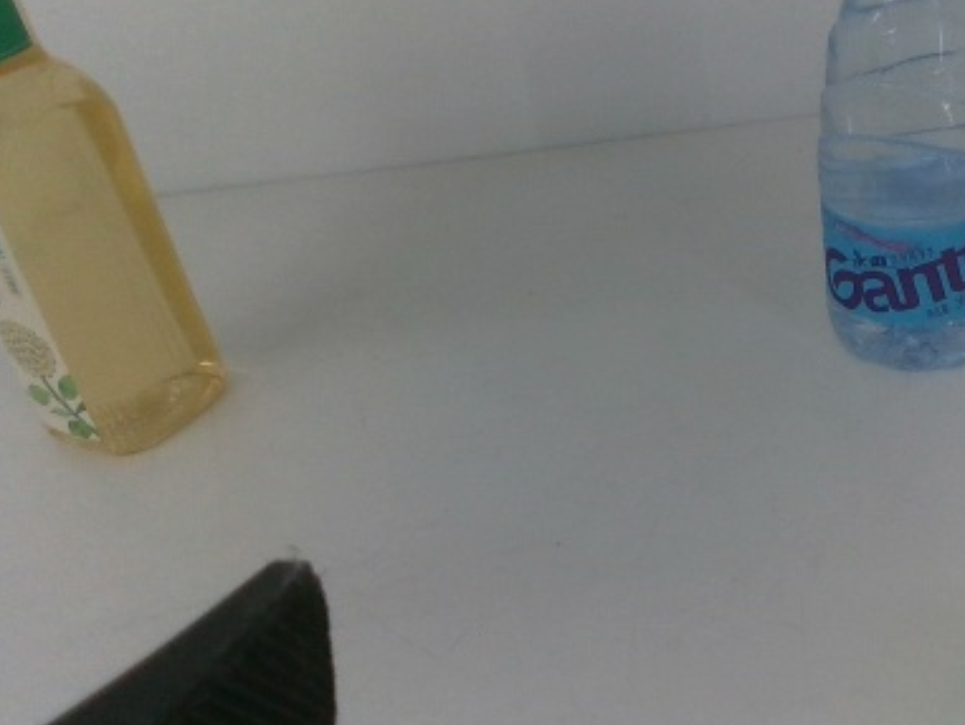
1. how far is the bottle seen at (13, 148) in front of gripper along the direction its pointing
Reply in plain English.
About 26.9 cm, forward only.
2. Which side of the fingers is the bottle seen at (13, 148) on, and how far over? Reply in plain English.
Just about 20.1 cm to the left.
3. From the hand camera, give the bottle seen at (13, 148)'s vertical offset from the gripper centerline. Reply in plain English.
Go 0.4 cm up.
